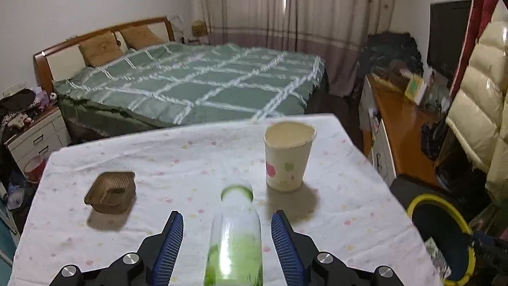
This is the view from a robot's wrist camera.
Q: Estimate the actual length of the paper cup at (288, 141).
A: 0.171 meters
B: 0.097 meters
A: B
